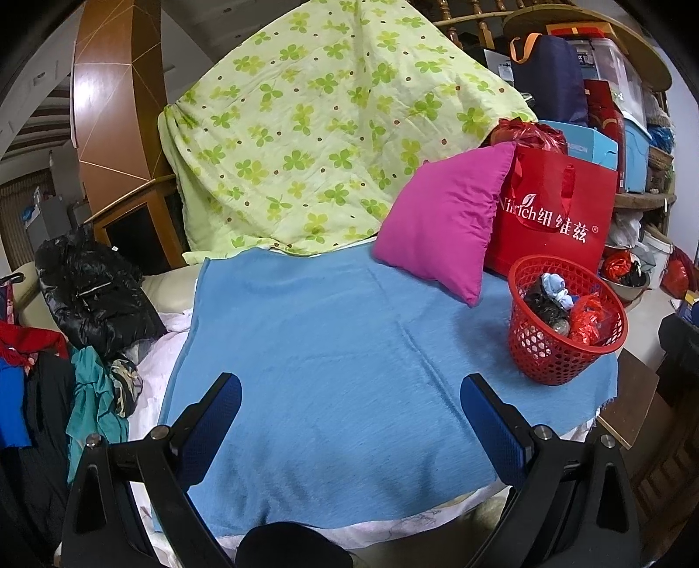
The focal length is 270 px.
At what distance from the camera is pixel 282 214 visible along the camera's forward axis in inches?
39.40

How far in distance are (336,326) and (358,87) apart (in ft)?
3.400

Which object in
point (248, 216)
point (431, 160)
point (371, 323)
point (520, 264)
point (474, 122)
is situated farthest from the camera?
point (248, 216)

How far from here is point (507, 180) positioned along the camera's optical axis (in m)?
0.499

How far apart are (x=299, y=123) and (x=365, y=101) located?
0.966 ft

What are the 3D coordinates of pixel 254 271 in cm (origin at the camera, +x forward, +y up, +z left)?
(78.3, 8.6, 28.8)

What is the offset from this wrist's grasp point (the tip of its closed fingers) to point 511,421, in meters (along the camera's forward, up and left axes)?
(-0.057, -0.007, -0.056)

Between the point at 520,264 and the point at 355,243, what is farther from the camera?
the point at 355,243

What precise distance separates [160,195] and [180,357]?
72.0 centimetres

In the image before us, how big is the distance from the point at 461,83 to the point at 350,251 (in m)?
0.708

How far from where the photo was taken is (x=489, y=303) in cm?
54.6

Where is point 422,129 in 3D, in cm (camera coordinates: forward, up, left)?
(76.9, 58.6, -25.5)

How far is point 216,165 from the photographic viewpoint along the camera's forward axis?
36.68 inches

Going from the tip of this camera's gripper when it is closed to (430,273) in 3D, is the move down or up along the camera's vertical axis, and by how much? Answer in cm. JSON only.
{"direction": "up", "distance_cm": 9.6}

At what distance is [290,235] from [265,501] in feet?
2.955

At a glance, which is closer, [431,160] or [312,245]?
[431,160]

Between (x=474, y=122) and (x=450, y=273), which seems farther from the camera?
(x=474, y=122)

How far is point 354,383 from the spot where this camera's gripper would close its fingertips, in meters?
0.324

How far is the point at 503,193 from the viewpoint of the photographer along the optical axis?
527 mm

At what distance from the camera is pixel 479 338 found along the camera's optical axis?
1.528 ft

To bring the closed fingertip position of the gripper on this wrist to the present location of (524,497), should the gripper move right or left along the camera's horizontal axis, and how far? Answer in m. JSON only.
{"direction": "right", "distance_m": 0.044}

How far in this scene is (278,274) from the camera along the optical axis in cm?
79.1

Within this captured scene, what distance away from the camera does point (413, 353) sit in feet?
1.522

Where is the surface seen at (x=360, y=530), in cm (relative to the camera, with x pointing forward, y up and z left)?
(25.3, -30.0, -1.5)

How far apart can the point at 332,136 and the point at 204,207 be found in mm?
643

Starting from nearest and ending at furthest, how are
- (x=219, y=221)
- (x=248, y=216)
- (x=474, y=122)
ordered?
(x=474, y=122) → (x=248, y=216) → (x=219, y=221)

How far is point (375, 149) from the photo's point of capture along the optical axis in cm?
96.8
